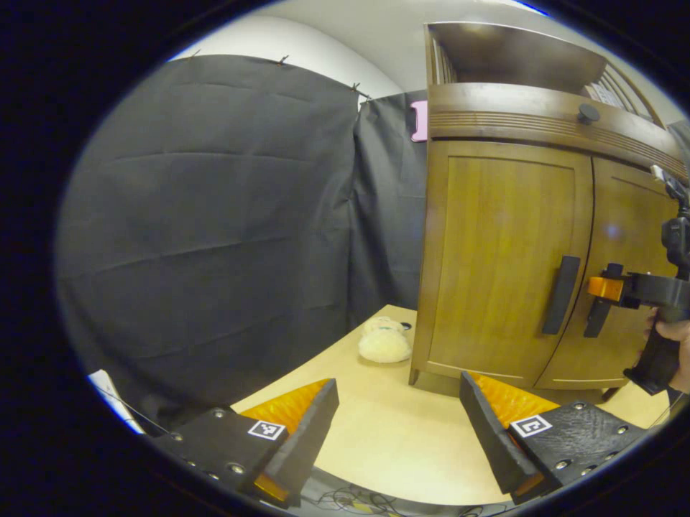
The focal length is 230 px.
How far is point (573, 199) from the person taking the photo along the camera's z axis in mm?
133

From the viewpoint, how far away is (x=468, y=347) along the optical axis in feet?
0.763

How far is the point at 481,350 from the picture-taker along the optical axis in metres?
0.225

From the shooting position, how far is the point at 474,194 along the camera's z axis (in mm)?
188

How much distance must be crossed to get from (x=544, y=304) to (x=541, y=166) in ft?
0.561

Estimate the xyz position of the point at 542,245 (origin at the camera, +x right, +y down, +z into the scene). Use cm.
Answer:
(19.2, -1.6, 16.4)

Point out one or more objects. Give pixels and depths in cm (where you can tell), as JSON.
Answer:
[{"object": "pale table", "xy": [390, 445]}, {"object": "open top shelf", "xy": [512, 61]}, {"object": "wooden shoe cabinet", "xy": [505, 237], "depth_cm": 18.3}, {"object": "dark round knob", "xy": [587, 113]}]

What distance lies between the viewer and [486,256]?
0.198m

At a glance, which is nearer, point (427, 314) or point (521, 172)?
point (521, 172)

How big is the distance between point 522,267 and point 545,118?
7.48 inches

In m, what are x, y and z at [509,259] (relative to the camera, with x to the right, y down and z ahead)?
(0.162, 0.001, 0.186)

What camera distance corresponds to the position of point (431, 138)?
0.636 ft

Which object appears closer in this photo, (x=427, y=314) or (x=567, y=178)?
(x=567, y=178)

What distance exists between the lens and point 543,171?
14.4 cm

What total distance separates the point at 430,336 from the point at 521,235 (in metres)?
0.172

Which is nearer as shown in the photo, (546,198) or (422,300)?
(546,198)

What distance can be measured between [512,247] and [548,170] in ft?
0.332

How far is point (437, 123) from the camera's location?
18.5 cm
